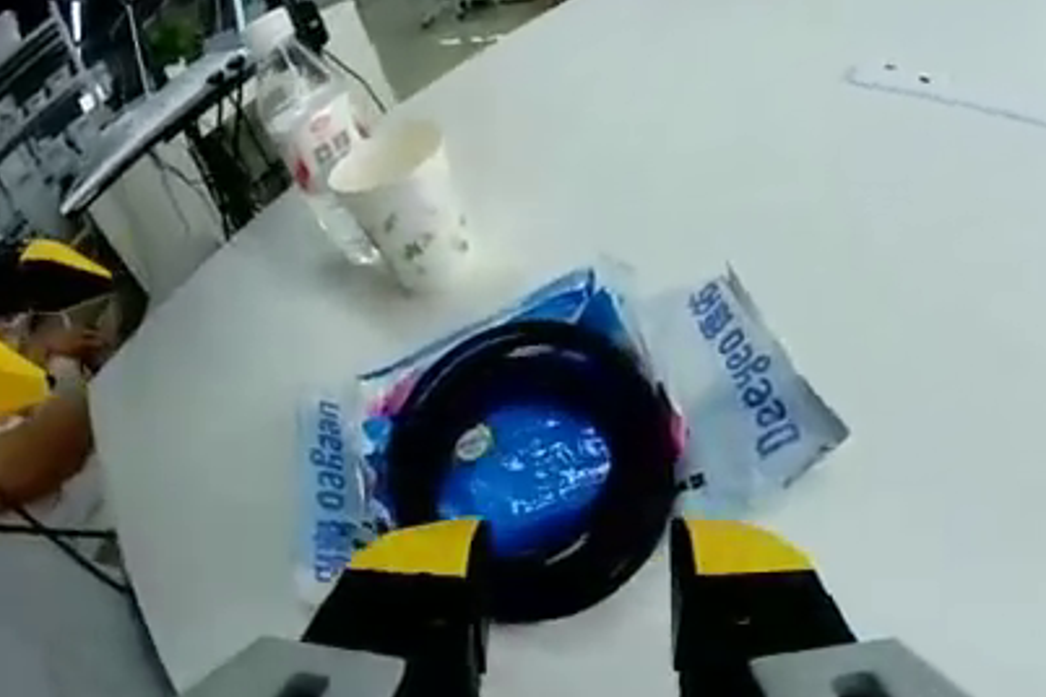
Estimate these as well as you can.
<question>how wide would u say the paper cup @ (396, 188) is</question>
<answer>~5.4cm.</answer>
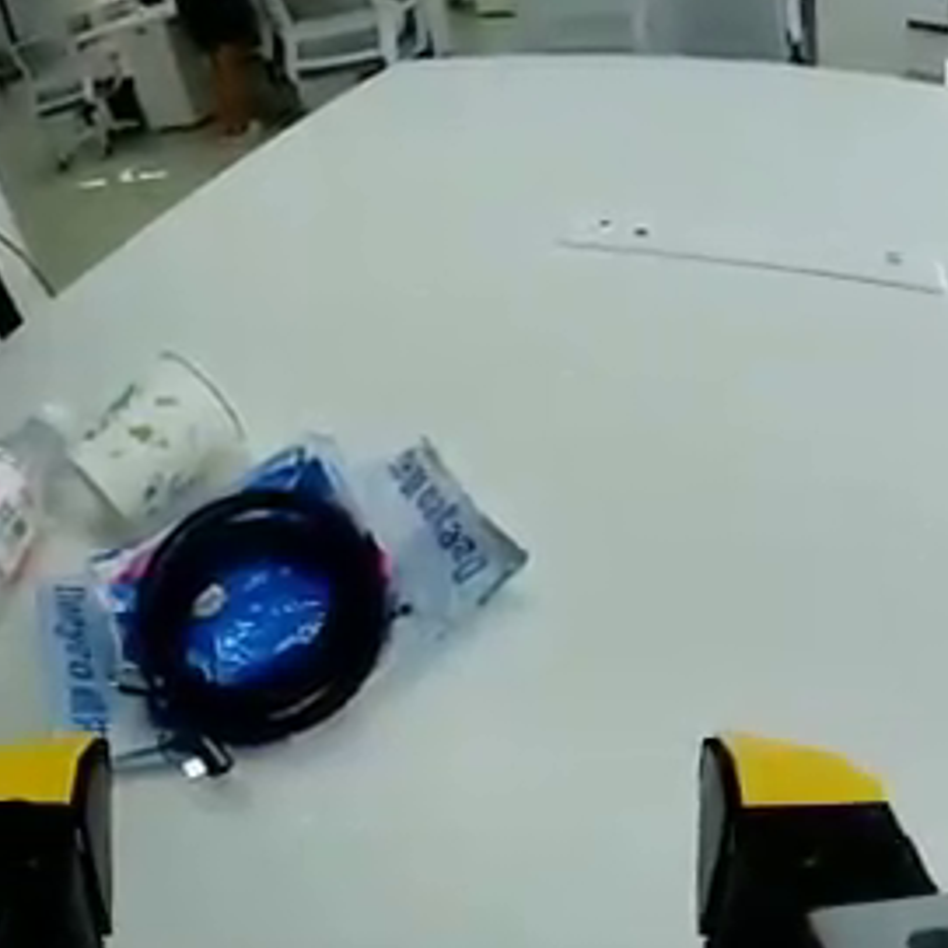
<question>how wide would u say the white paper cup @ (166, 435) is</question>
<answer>~8.3cm.</answer>
